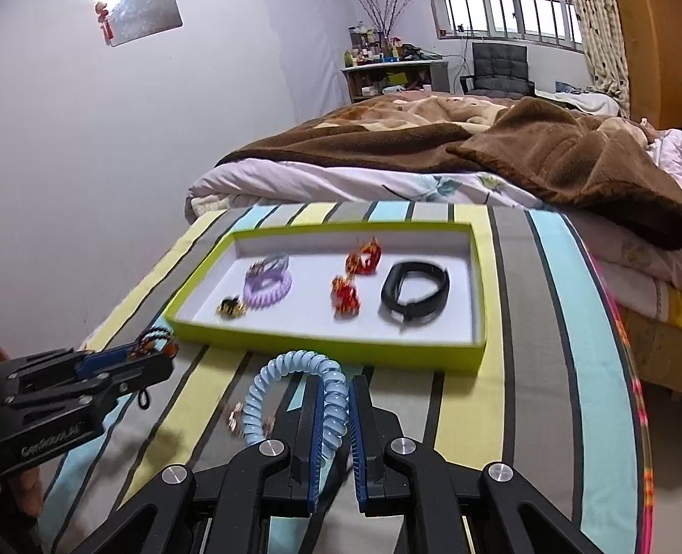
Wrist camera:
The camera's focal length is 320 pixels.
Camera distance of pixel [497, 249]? 304 millimetres
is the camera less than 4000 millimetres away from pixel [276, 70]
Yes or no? yes
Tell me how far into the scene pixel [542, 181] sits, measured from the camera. 480 millimetres
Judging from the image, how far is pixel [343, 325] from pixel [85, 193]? 1292 millimetres
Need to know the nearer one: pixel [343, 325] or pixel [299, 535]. pixel [299, 535]
